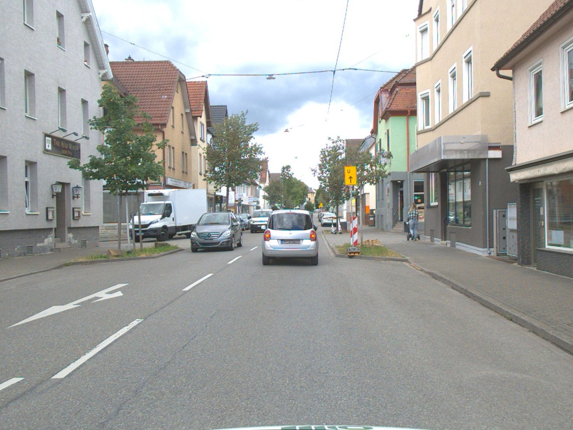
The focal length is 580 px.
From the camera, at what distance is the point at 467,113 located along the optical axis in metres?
19.8

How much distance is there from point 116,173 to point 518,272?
47.7 feet

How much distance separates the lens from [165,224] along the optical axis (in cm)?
3375

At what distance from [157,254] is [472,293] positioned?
1316 centimetres

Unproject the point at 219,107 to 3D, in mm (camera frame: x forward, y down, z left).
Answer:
(66816, -11850, 7716)

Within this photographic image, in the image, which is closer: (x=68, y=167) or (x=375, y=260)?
(x=375, y=260)

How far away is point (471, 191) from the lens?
63.7 feet

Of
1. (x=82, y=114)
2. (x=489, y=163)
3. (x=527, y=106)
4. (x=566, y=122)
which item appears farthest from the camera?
(x=82, y=114)

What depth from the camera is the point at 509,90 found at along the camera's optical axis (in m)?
17.7

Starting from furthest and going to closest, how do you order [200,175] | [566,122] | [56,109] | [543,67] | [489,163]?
[200,175]
[56,109]
[489,163]
[543,67]
[566,122]

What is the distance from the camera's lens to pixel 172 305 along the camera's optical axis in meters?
9.44

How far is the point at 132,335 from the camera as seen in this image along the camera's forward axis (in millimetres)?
7122

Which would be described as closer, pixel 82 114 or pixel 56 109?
pixel 56 109

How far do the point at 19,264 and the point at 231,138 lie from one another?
90.0 feet

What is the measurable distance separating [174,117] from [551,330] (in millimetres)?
39376

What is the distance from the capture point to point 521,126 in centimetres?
1480

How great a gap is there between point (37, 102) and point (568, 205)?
18.5 meters

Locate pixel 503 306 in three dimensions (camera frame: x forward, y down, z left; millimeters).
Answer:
(9093, 1384, -3429)

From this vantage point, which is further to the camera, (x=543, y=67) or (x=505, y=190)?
(x=505, y=190)

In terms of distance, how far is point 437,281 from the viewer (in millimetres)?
13053

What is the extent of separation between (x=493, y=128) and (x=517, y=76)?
3.32 metres

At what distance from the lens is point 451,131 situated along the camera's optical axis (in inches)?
881

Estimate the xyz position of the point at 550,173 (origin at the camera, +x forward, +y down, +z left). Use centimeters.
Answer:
(1258, -87, -580)
